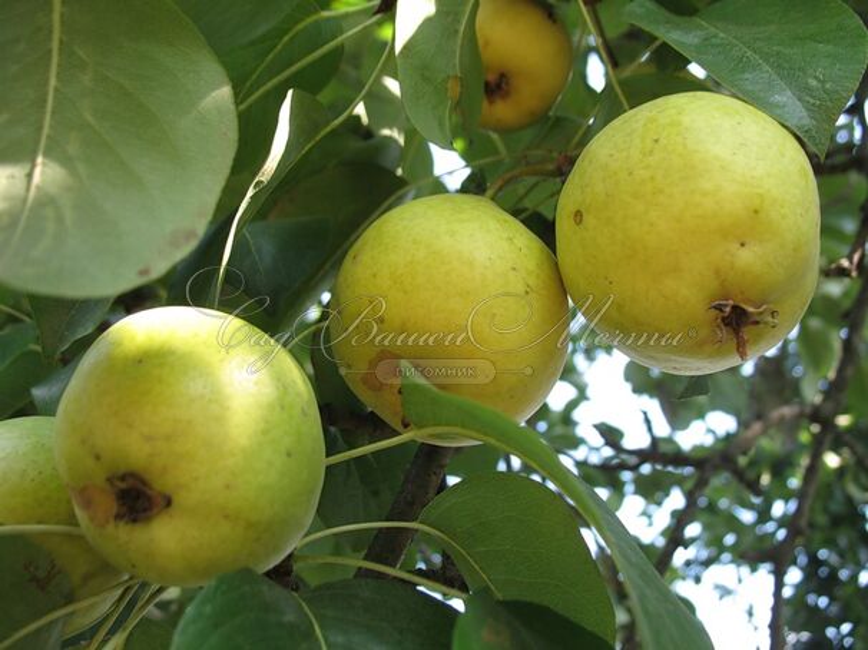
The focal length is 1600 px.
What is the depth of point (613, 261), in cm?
36.5
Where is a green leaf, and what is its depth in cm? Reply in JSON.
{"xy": [523, 547], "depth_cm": 38.2}
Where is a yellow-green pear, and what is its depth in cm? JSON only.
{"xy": [691, 234], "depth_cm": 35.5}
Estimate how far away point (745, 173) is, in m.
0.355
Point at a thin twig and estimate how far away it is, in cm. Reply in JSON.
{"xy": [408, 506], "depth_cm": 44.5}
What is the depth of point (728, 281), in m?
0.356
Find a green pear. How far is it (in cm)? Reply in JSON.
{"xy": [191, 447], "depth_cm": 32.1}
